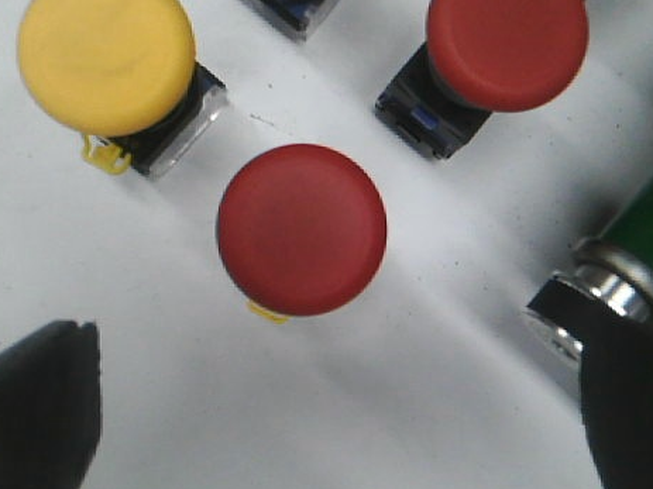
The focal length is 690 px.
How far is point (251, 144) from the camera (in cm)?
22.8
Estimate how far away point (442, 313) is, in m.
0.229
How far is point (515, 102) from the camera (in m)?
0.161
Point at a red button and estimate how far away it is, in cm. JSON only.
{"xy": [505, 24], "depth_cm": 16.1}
